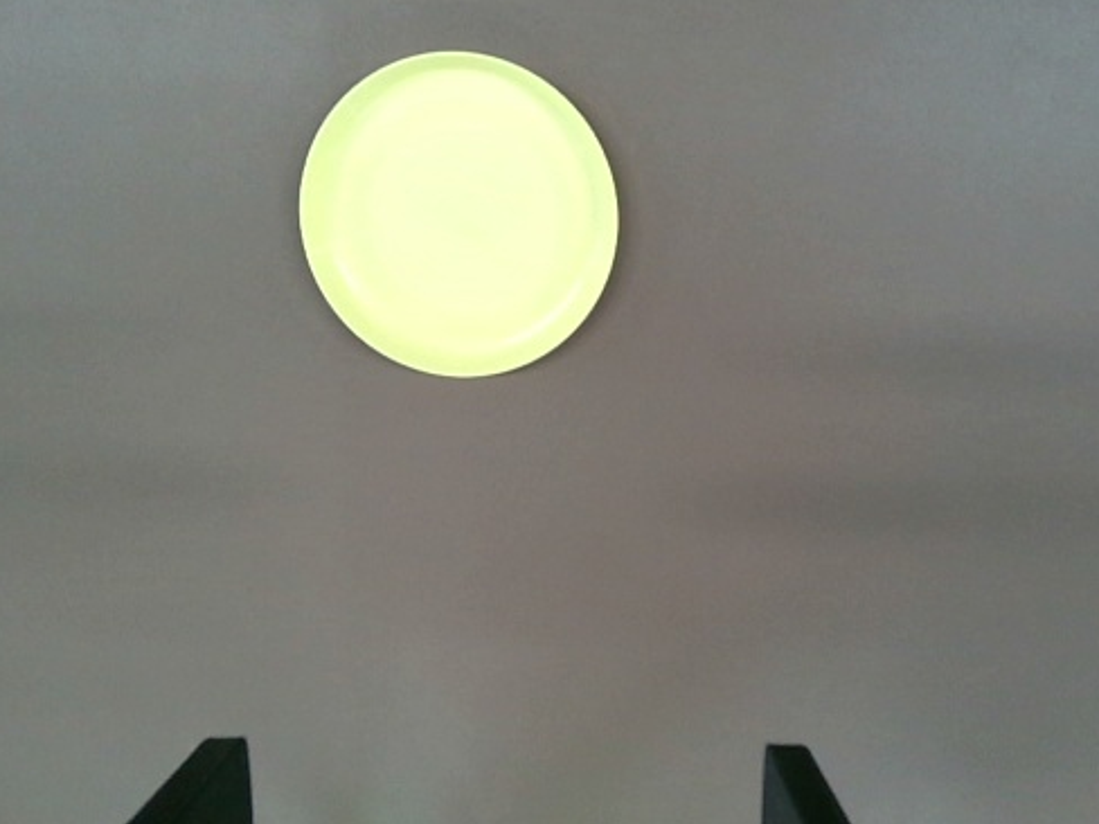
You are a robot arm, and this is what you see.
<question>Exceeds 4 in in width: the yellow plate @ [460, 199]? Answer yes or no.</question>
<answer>yes</answer>
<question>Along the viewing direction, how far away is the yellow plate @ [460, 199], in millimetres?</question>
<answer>roughly 515 mm</answer>
